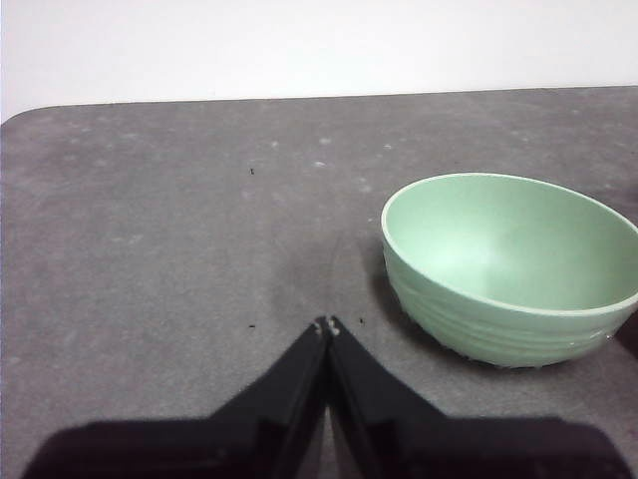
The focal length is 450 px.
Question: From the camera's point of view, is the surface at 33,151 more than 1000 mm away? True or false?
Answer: False

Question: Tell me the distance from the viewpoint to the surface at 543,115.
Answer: About 69.2 cm

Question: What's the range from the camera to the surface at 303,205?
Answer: About 45.1 cm

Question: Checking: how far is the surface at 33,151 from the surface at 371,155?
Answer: About 42.0 cm

